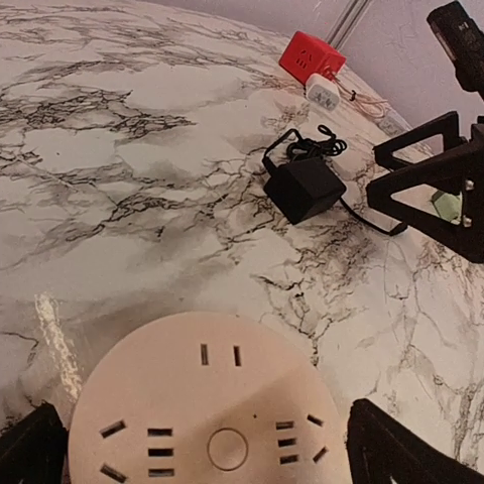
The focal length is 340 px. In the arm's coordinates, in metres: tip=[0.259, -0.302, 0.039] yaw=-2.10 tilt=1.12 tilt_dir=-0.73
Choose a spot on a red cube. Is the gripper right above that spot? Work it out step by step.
Red cube: pixel (309, 55)
Going straight down, the gripper lands at: (204, 426)
Error right in the image ≈ 0.150 m
Error up in the image ≈ 0.420 m
Image right, in the arm's axes = (cos(yaw), sin(yaw)) = (cos(-2.10), sin(-2.10)) = (-0.505, -0.863)
Image up, in the arm's axes = (-sin(yaw), cos(yaw)) = (0.863, -0.505)
Move = error right · image right + error up · image up = 0.150 · (-0.505, -0.863) + 0.420 · (0.863, -0.505) = (0.287, -0.342) m
Goal = tip + move = (0.259, -0.302) + (0.287, -0.342) = (0.546, -0.644) m
Distance to move = √(0.287² + (-0.342)²) = 0.446 m
Lined up (within 0.02 m)? 0.446 ≥ 0.02, so no
